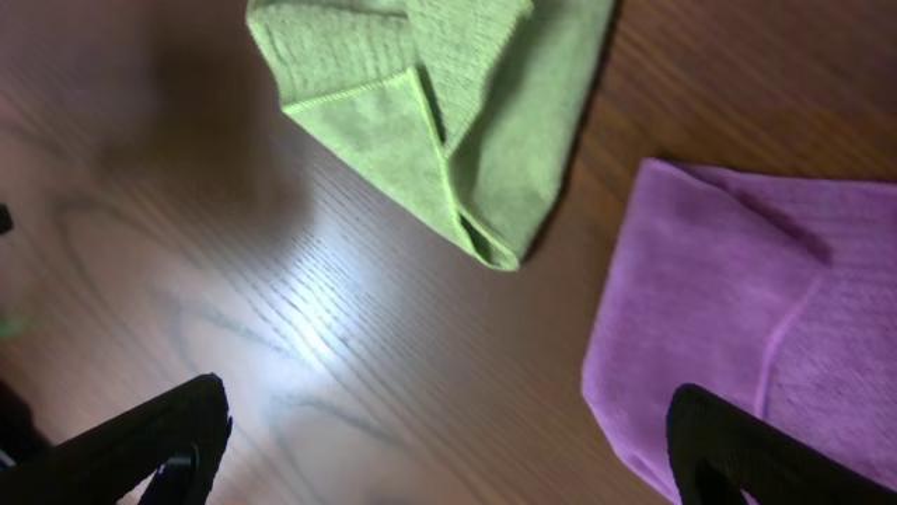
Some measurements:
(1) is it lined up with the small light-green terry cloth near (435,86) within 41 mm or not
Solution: no
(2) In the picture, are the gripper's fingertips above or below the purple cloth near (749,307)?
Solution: below
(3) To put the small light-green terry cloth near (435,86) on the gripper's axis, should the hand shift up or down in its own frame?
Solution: up
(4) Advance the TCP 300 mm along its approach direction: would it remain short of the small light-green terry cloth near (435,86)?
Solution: no
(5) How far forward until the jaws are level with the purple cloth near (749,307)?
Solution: ~125 mm
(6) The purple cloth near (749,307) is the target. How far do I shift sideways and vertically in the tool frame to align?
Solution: right by 154 mm / down by 50 mm
